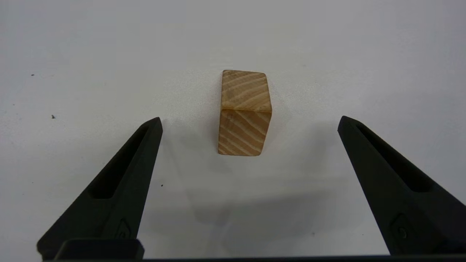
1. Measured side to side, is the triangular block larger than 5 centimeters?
no
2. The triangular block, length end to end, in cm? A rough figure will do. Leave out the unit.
5
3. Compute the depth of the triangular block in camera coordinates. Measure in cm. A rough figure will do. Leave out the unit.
11
